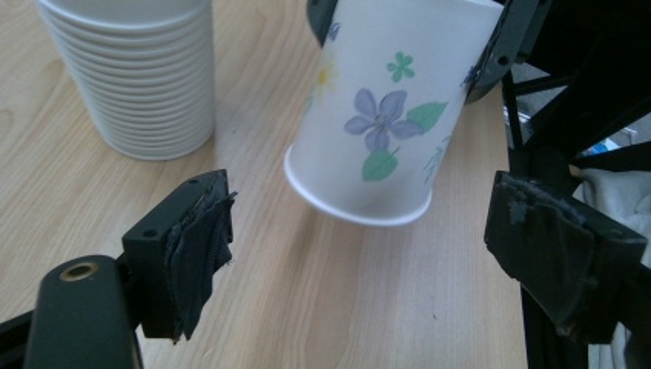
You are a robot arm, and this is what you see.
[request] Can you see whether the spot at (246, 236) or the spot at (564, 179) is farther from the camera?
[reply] The spot at (564, 179)
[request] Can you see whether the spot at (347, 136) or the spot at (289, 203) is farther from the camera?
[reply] The spot at (289, 203)
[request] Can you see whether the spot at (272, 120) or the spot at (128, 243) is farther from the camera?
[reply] The spot at (272, 120)
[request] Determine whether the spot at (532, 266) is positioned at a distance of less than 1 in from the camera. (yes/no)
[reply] No
